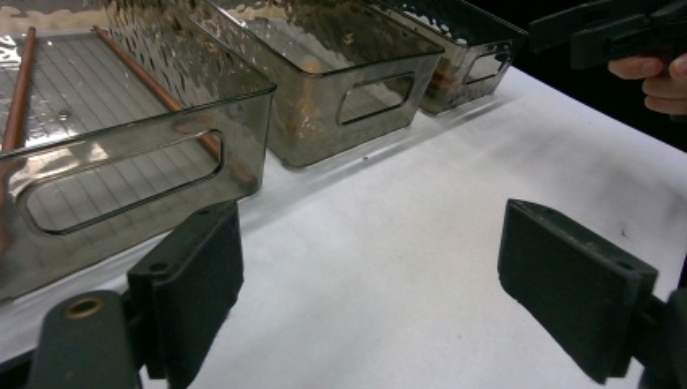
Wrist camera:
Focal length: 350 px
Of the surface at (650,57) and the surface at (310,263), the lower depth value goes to the surface at (310,263).
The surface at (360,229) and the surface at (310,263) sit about 4 cm from each other.
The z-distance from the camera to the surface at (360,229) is 23 cm.
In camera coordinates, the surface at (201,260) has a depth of 7 cm.
